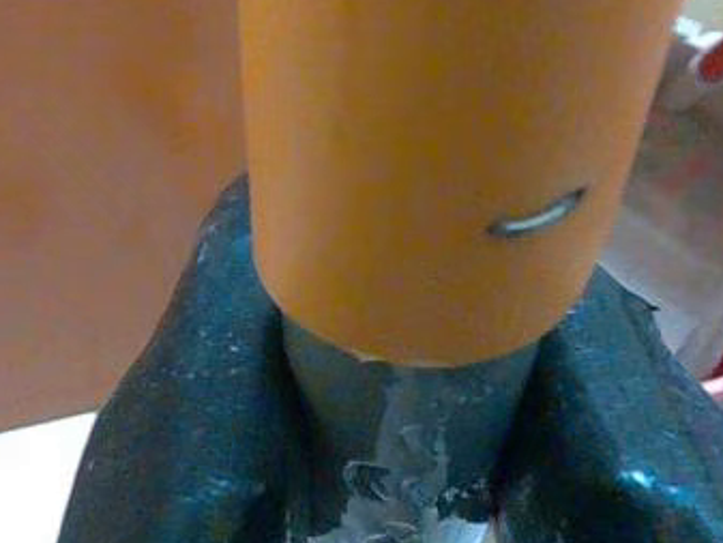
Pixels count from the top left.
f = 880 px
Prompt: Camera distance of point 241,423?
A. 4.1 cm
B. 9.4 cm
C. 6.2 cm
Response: C

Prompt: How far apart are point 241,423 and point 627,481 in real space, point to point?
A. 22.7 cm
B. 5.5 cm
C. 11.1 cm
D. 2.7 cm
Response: D

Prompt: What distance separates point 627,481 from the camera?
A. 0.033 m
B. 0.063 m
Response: B

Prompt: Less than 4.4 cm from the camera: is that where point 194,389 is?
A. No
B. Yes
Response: A

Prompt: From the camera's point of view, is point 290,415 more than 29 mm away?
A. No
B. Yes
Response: B

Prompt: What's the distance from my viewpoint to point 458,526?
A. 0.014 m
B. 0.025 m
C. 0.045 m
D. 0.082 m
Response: D

